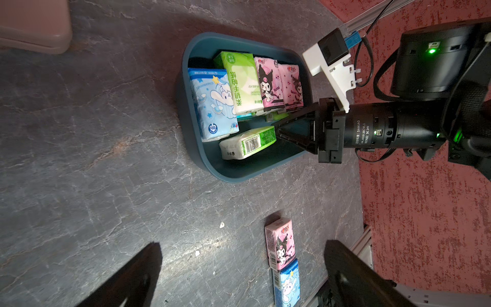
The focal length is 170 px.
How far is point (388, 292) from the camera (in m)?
0.060
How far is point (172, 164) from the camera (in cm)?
22.4
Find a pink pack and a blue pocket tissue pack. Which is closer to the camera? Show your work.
Pink pack: at (280, 244), depth: about 30.8 cm
Blue pocket tissue pack: at (212, 94), depth: about 19.3 cm
Depths: 19.3 < 30.8
Answer: blue pocket tissue pack
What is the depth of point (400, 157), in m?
0.599
